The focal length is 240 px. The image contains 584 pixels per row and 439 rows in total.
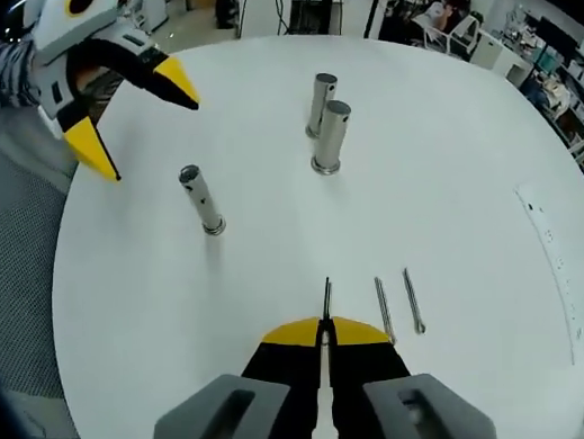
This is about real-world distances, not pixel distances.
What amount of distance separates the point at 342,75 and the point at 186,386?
40.3 cm

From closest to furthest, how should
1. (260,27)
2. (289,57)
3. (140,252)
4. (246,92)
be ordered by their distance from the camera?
(140,252) → (246,92) → (289,57) → (260,27)

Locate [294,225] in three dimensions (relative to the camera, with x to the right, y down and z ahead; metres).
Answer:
(0.002, 0.005, 0.184)

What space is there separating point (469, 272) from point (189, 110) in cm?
34.9

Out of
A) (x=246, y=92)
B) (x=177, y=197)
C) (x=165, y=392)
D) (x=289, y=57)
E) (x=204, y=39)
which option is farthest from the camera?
(x=204, y=39)

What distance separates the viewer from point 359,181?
0.207 metres

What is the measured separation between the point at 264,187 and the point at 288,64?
24.1 centimetres

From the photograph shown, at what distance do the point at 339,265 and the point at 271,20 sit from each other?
76.63 inches

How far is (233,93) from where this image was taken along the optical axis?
268 mm

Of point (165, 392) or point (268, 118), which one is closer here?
point (165, 392)

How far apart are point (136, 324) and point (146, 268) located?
0.046 m

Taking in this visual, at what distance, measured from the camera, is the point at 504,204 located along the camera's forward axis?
205 millimetres

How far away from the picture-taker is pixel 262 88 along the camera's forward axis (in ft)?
0.904

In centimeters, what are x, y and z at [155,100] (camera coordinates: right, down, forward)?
(-19.8, -16.5, 26.7)

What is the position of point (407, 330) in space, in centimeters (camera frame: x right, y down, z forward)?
(8.3, 8.2, 14.6)

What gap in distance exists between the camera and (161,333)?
139mm

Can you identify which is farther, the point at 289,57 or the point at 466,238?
the point at 289,57

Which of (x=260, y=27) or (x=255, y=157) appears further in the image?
(x=260, y=27)

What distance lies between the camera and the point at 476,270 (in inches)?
6.57

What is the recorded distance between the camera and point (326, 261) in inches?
6.73

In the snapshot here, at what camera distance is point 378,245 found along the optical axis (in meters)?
0.178

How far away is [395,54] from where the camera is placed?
38.2 cm

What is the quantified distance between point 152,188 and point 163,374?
0.160 meters
